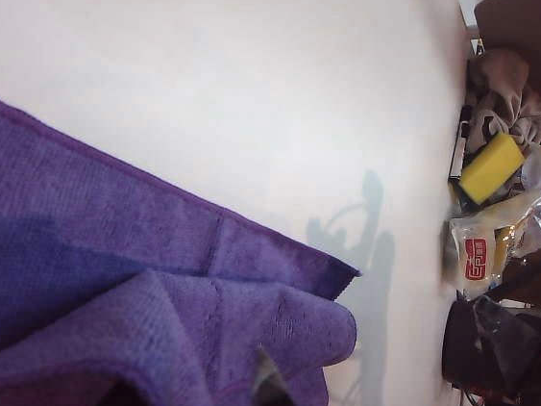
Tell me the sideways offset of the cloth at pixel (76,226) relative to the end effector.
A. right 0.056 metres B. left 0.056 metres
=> B. left 0.056 metres
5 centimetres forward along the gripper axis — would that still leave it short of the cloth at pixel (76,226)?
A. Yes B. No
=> A. Yes
